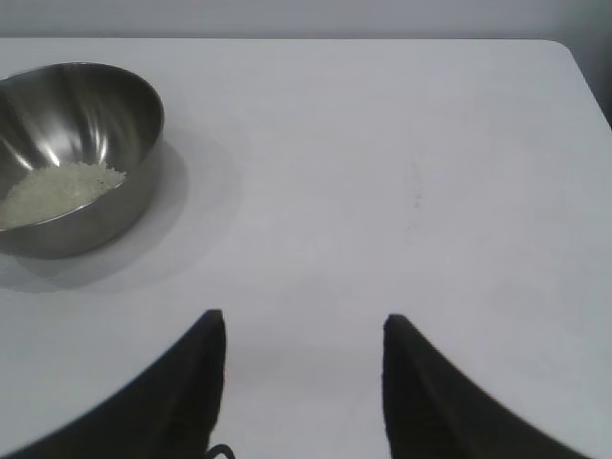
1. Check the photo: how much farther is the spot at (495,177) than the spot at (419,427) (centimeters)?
Looks like 38.1 cm.
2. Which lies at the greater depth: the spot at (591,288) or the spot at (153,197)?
The spot at (153,197).
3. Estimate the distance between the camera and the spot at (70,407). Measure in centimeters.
Maybe 34.8 cm.
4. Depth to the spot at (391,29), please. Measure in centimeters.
Close to 69.1 cm.
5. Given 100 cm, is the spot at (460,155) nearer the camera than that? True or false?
True
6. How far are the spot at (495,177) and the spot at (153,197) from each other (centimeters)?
Looks like 33.3 cm.
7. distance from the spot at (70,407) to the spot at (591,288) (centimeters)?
About 39.9 cm.
